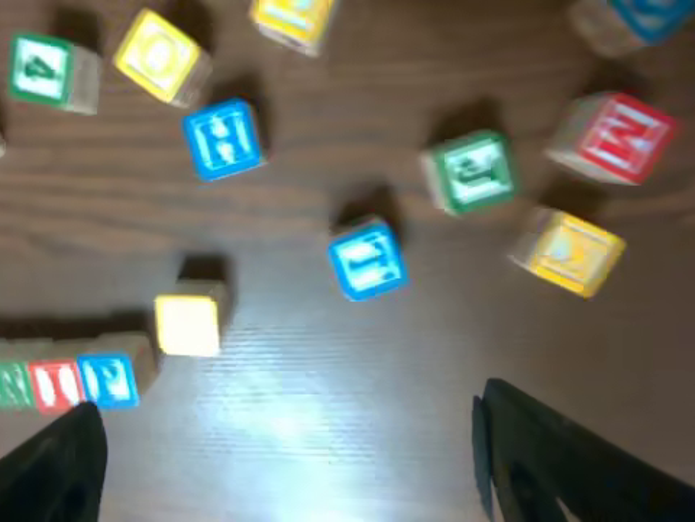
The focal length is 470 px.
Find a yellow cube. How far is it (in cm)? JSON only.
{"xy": [569, 251], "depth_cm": 21.4}
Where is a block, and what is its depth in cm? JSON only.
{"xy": [55, 70], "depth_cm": 22.1}
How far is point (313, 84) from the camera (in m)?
0.239
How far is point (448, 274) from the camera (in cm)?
25.3
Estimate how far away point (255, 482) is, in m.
0.295
